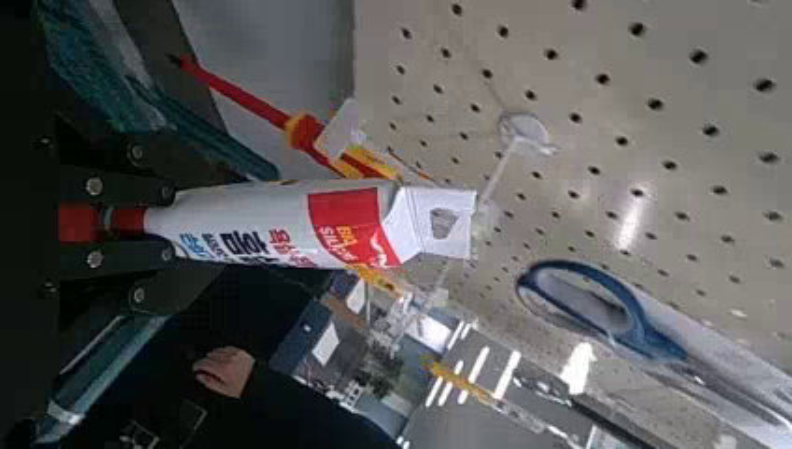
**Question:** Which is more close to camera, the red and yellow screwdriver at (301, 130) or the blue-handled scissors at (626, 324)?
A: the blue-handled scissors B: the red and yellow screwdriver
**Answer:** A

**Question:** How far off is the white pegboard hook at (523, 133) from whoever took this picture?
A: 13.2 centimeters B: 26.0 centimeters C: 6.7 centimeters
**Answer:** B

